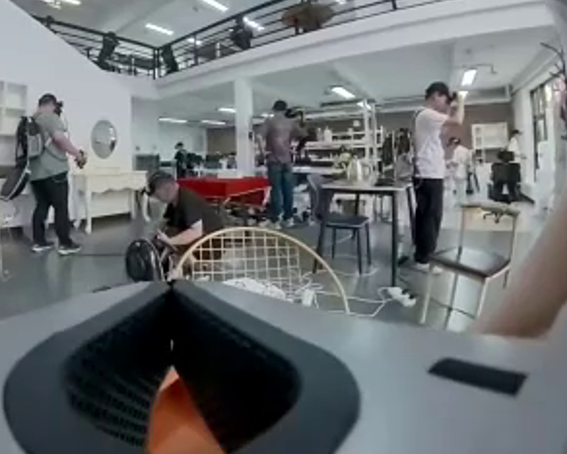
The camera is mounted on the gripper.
[request] Report the depth value at pixel [344, 220]. (Unit: metres) Answer in JSON.
[reply] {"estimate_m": 2.82}
[request] Report the depth value at pixel [381, 6]. (Unit: metres) Answer in JSON.
[reply] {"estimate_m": 3.79}
[request] Report the depth value at pixel [412, 6]. (Unit: metres) Answer in JSON.
[reply] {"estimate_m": 3.35}
[request] Report the depth value at pixel [138, 229]. (Unit: metres) Answer in JSON.
[reply] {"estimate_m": 3.62}
[request] Report the depth value at pixel [187, 204]. (Unit: metres) Answer in JSON.
[reply] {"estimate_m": 2.21}
[request] Report the depth value at pixel [406, 0]. (Unit: metres) Answer in JSON.
[reply] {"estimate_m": 3.61}
[request] I want to know how far pixel [57, 257] is from the camera. (Unit: metres) Answer in JSON.
[reply] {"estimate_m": 2.36}
